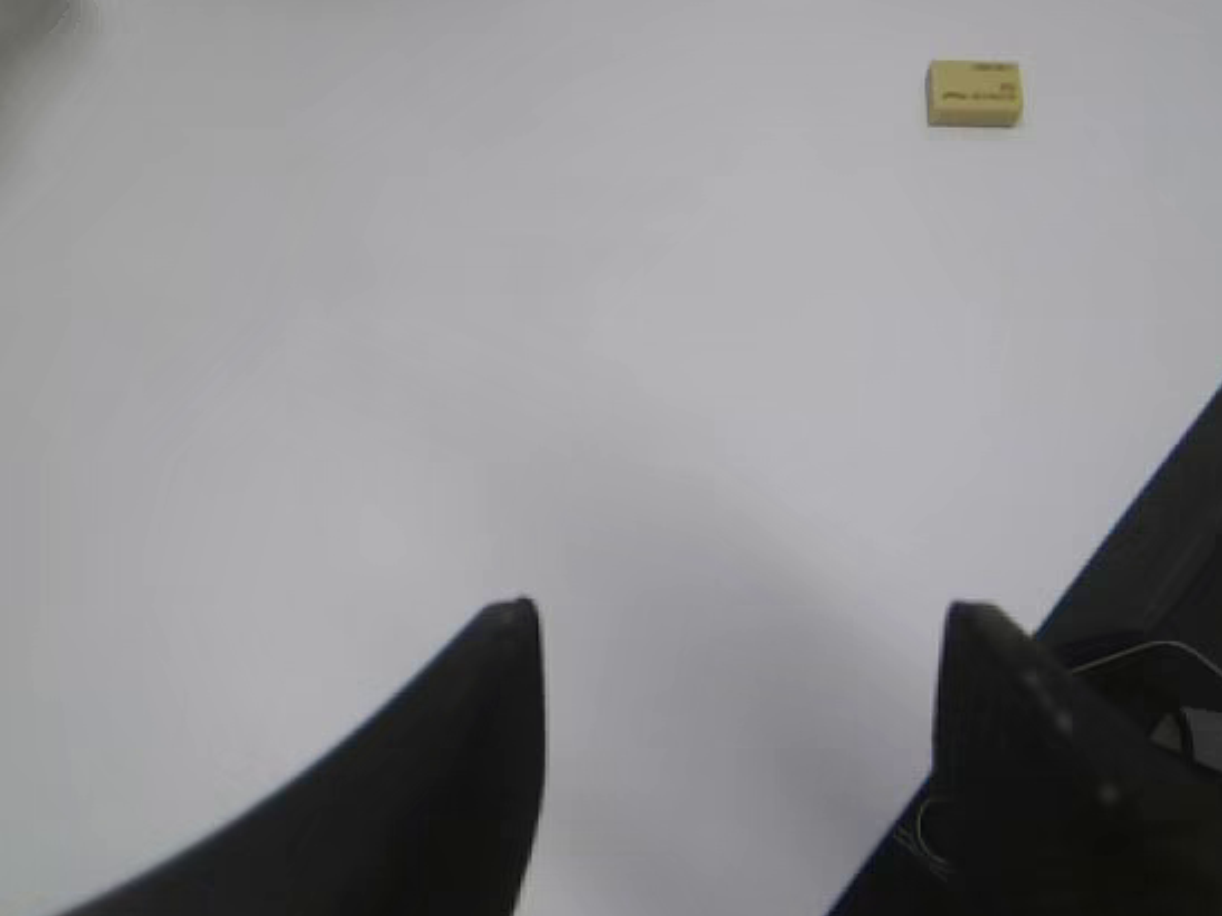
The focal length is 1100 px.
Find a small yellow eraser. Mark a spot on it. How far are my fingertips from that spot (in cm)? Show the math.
Where the fingertips would meet: at (740, 713), depth ≈ 12.0 cm
Small yellow eraser: at (975, 90), depth ≈ 38.4 cm
Ahead = object depth − fingertip depth = 38.4 − 12.0 = 26.4 cm
Right of the fingertips ≈ 8.8 cm
Down from the fingertips ≈ -13.9 cm
Distance = √(ahead² + right² + down²) = √(26.4² + 8.8² + (-13.9)²) = 31.1 cm
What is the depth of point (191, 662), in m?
0.315
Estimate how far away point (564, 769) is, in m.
0.310
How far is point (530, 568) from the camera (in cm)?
32.9
